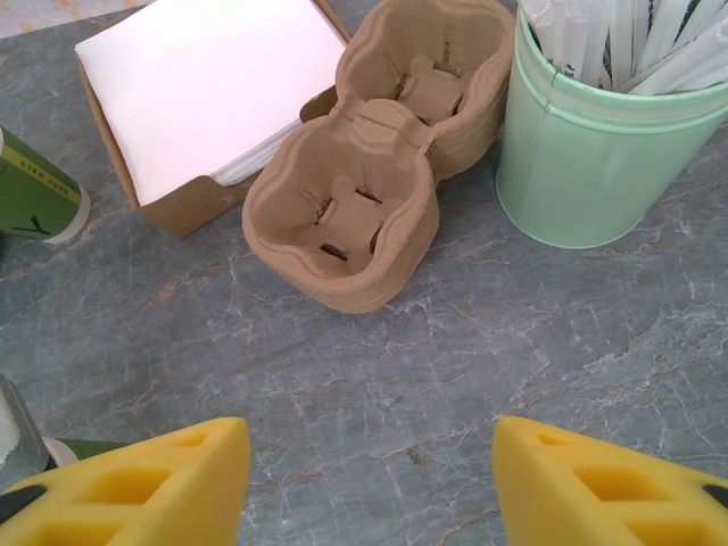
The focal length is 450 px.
Depth to the point at column 381, row 152, please. About 10.4 inches
Checking: how far is the point at column 396, row 524 from my camera right now? About 10.9 inches
Which one is less deep in the scene, the point at column 182, row 280 or the point at column 251, row 228? The point at column 251, row 228
What's the z-distance of the point at column 372, row 226 from the camera? About 11.5 inches
how far is the point at column 522, row 174 from the point at column 396, row 524 in real life About 9.0 inches
Give an estimate of the distance between the point at column 305, row 117 and the point at column 251, row 228. About 4.5 inches
